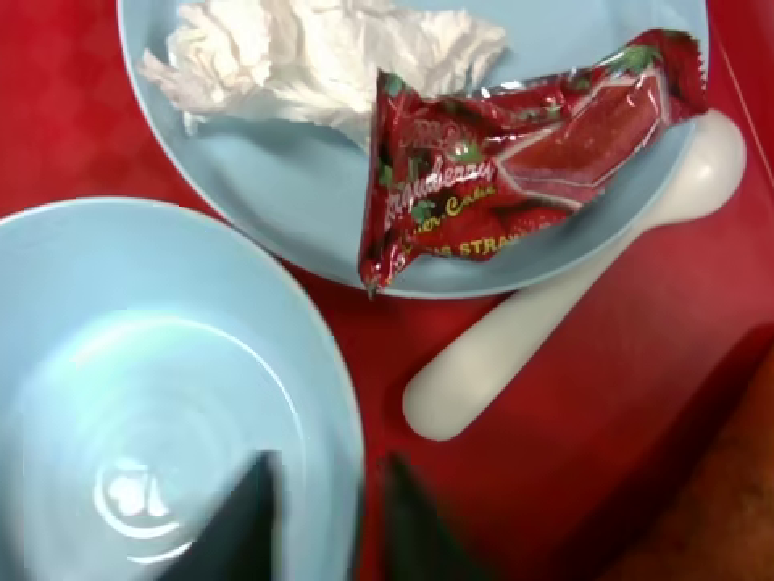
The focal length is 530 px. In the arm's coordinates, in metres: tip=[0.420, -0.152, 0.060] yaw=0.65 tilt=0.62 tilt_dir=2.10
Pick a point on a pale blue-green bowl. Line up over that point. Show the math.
Pale blue-green bowl: pixel (60, 402)
Going straight down, the gripper lands at: (311, 436)
Error right in the image ~ -0.071 m
Error up in the image ~ 0.010 m
Image right, in the arm's axes = (cos(yaw), sin(yaw)) = (cos(0.65), sin(0.65)) = (0.796, 0.605)
Image up, in the arm's axes = (-sin(yaw), cos(yaw)) = (-0.605, 0.796)
Move = error right * image right + error up * image up = -0.071 * (0.796, 0.605) + 0.010 * (-0.605, 0.796) = (-0.063, -0.035) m
Target = tip + move = (0.420, -0.152) + (-0.063, -0.035) = (0.357, -0.187) m
Length of the move = sqrt((-0.063)**2 + (-0.035)**2) = 0.072 m
Lined up already (within 0.02 m)? 0.072 >= 0.02, so no
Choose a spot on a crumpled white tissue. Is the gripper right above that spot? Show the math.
Crumpled white tissue: pixel (300, 58)
Going straight down, the gripper lands at: (311, 436)
Error right in the image ~ -0.007 m
Error up in the image ~ 0.112 m
Image right, in the arm's axes = (cos(yaw), sin(yaw)) = (cos(0.65), sin(0.65)) = (0.796, 0.605)
Image up, in the arm's axes = (-sin(yaw), cos(yaw)) = (-0.605, 0.796)
Move = error right * image right + error up * image up = -0.007 * (0.796, 0.605) + 0.112 * (-0.605, 0.796) = (-0.073, 0.085) m
Target = tip + move = (0.420, -0.152) + (-0.073, 0.085) = (0.347, -0.067) m
Length of the move = sqrt((-0.073)**2 + 0.085**2) = 0.112 m
Lined up (within 0.02 m)? 0.112 >= 0.02, so no
